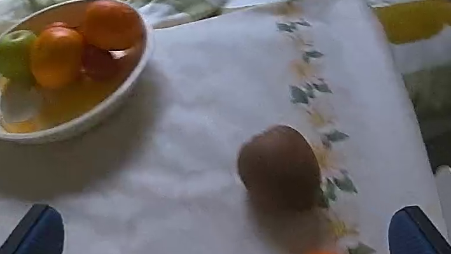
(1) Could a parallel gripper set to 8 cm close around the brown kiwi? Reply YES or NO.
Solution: YES
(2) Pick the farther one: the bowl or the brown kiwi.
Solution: the bowl
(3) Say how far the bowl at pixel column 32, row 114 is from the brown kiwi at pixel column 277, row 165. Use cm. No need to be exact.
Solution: 23 cm
